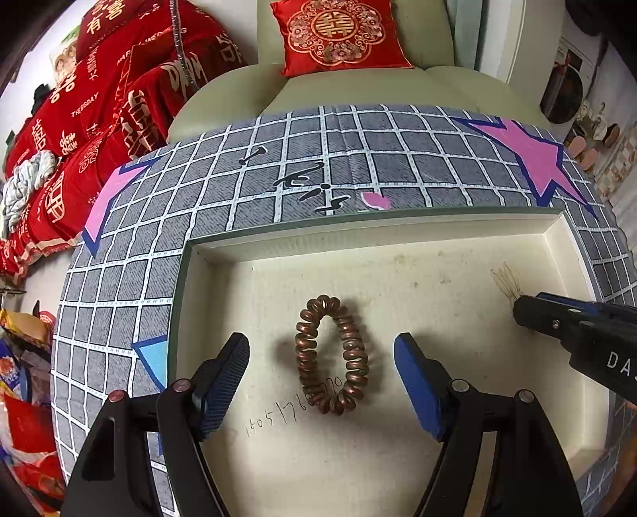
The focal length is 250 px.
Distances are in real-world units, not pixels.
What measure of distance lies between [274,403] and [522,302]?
16.1 centimetres

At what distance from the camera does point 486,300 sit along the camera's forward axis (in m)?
0.14

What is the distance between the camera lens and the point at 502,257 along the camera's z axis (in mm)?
147

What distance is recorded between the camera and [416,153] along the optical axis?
0.20 meters

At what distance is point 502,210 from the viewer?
13.1 centimetres

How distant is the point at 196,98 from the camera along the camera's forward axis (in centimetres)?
45.0

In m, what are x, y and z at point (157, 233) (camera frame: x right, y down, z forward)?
(-0.153, -0.036, 0.190)

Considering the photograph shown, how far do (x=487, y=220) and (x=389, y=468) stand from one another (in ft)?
0.55

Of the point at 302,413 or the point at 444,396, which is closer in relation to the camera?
the point at 444,396

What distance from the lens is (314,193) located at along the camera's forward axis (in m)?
0.19

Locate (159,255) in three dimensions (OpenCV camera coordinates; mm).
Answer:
(-140, -15, 179)

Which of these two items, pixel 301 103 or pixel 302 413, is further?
pixel 301 103

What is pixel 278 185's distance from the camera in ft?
0.64

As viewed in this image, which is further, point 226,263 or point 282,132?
point 282,132

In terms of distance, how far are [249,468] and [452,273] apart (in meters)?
0.18

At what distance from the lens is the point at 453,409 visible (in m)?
0.06

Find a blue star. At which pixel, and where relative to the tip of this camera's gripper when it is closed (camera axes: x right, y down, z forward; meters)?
[153, 358], offset (-0.122, 0.028, 0.010)

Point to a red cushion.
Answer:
(337, 34)

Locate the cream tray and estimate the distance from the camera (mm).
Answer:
(398, 238), 153 mm

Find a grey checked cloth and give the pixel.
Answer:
(358, 158)

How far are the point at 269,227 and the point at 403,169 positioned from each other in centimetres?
13.2

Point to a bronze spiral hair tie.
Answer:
[332,353]
